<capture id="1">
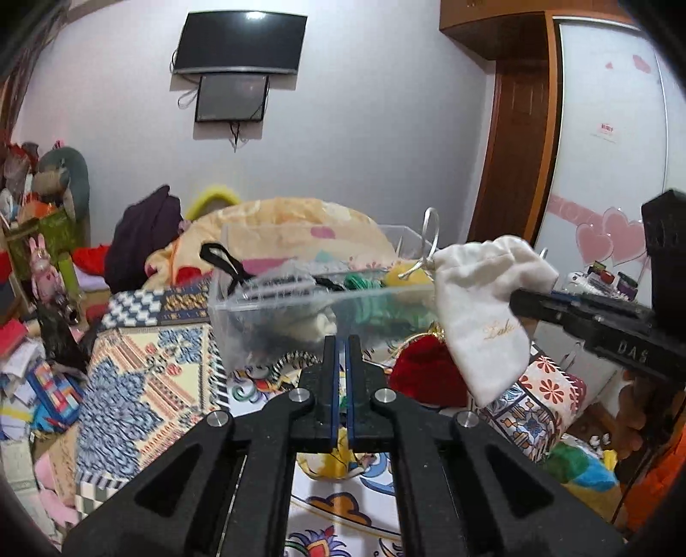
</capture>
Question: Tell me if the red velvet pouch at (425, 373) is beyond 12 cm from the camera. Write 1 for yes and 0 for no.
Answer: 1

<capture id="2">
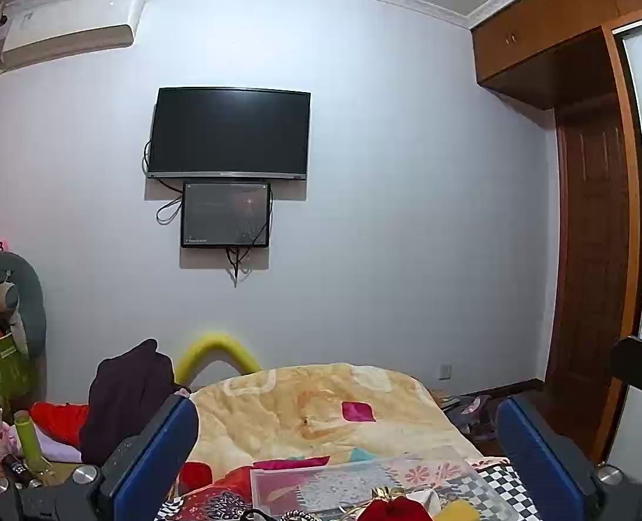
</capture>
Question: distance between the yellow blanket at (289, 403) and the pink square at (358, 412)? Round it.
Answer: 18 cm.

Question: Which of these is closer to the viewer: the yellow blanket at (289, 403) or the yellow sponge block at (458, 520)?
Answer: The yellow sponge block.

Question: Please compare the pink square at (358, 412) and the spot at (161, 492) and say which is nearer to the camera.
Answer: The spot at (161, 492).

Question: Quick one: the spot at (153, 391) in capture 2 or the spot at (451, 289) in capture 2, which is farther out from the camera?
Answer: The spot at (451, 289) in capture 2.

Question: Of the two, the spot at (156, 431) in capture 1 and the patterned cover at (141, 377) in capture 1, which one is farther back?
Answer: The patterned cover at (141, 377) in capture 1.

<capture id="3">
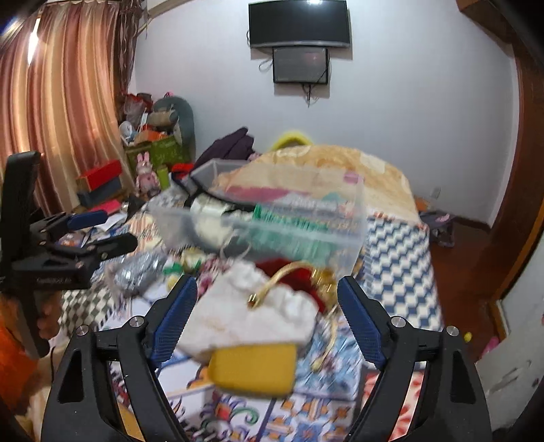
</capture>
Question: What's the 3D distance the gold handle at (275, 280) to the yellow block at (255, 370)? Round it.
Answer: 8 cm.

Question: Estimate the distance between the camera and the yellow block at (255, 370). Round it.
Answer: 12 cm.

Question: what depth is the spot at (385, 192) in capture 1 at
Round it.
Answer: 187 cm.

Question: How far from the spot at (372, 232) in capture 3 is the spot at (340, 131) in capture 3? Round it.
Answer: 138 cm.

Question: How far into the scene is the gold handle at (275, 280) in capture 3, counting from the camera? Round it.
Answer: 18 cm.

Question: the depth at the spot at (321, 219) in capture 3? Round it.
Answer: 32 cm.

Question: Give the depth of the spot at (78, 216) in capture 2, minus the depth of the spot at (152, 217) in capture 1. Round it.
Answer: 73 cm.

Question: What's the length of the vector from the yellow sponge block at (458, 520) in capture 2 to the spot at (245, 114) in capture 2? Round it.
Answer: 166 cm.

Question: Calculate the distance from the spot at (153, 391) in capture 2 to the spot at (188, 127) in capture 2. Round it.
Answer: 115 cm.

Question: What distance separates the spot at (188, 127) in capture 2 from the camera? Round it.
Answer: 149 cm.

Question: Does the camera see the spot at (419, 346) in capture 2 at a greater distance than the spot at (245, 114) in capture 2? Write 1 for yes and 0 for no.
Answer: 1

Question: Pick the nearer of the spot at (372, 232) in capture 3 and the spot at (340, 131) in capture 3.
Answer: The spot at (372, 232) in capture 3.

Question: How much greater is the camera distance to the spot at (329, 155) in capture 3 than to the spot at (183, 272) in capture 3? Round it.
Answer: 58 cm.

